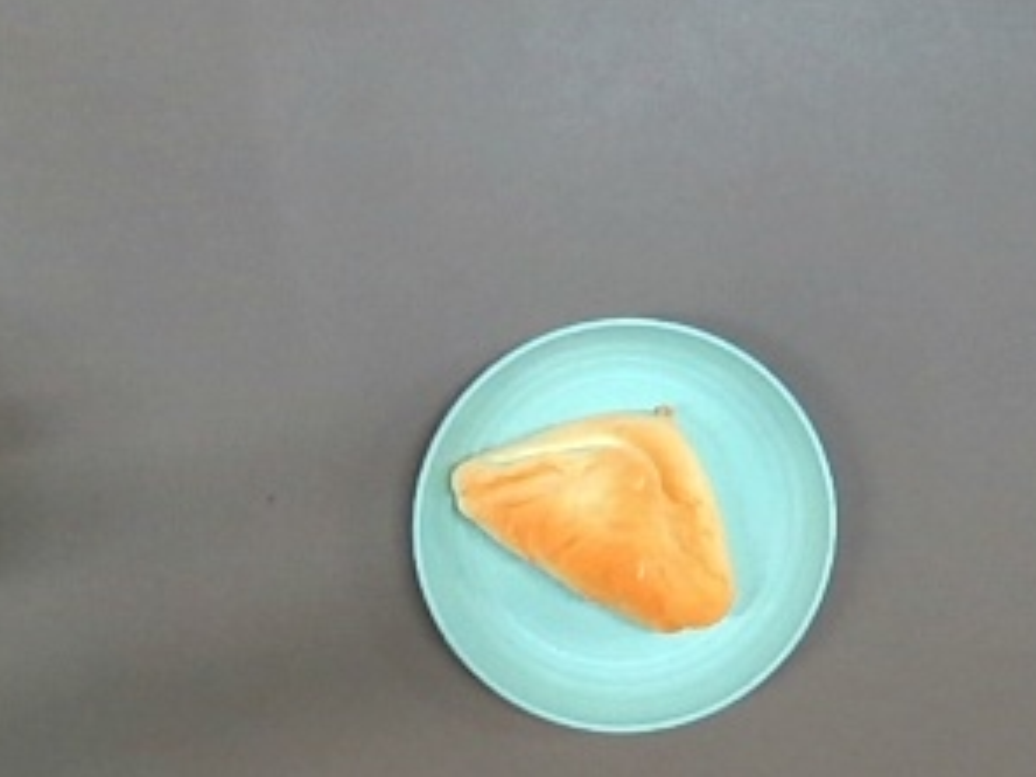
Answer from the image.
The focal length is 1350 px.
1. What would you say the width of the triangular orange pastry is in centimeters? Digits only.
9.4
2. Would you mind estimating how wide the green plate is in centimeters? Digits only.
20.1
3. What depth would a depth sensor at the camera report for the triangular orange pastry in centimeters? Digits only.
61.5
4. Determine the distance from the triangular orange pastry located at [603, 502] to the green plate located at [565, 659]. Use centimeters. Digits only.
9.0
